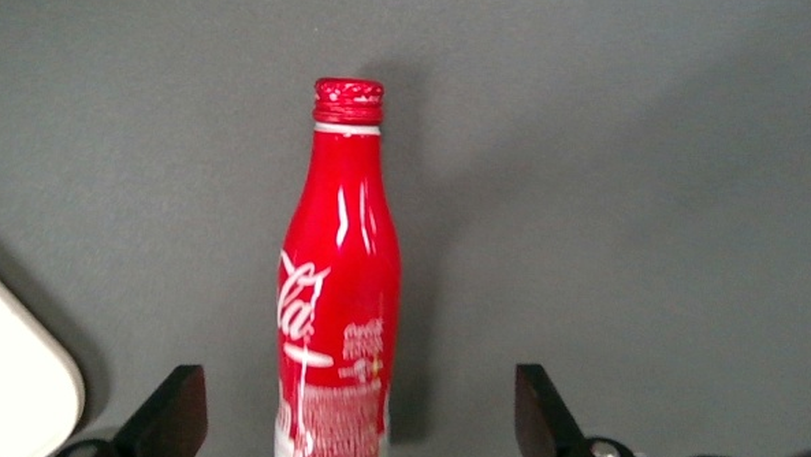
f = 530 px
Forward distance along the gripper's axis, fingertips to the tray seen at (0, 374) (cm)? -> 9.2
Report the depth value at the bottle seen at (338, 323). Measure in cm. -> 18.1
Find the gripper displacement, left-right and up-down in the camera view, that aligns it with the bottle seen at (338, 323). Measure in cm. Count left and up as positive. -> (+0.7, +0.5)
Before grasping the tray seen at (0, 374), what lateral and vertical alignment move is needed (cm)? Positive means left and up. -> (+17.9, -4.7)
